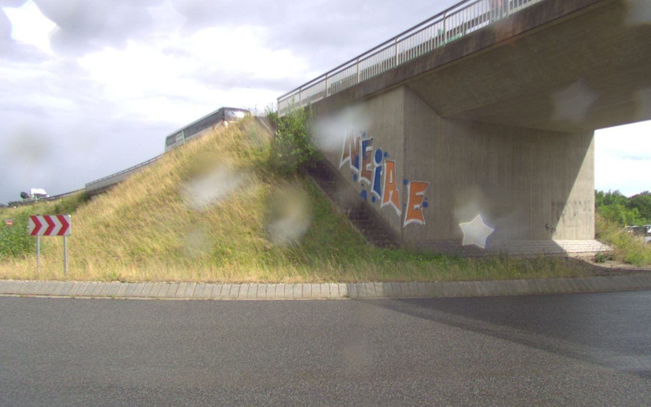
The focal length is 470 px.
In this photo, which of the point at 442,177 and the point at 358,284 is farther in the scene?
the point at 442,177

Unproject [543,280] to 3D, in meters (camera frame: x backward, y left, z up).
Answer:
(-10.17, -4.71, -1.61)

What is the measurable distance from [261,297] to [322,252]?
4.84 meters

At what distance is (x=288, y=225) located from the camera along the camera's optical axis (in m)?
14.8

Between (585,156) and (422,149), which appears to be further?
(585,156)

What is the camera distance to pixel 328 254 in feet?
44.8

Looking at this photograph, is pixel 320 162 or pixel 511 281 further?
pixel 320 162

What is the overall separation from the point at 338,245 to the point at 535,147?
10.3 meters

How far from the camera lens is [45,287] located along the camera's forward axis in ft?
32.1

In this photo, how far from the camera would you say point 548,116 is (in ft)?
54.9

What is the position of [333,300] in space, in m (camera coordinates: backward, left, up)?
(-8.97, -0.16, -1.80)

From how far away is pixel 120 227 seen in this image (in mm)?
16069

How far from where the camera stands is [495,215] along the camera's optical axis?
1808 cm

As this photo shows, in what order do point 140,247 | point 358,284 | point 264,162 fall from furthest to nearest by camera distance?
point 264,162 > point 140,247 > point 358,284

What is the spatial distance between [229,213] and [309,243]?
313 cm

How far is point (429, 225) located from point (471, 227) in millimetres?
2108

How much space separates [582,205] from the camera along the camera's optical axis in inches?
825

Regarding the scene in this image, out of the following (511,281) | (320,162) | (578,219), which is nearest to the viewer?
(511,281)

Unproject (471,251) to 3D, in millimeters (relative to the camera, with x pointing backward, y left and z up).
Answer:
(-15424, -4781, -1526)

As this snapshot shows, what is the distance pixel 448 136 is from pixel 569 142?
286 inches

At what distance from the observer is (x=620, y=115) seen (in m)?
17.2

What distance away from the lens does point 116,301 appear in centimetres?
907

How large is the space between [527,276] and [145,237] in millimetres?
11203
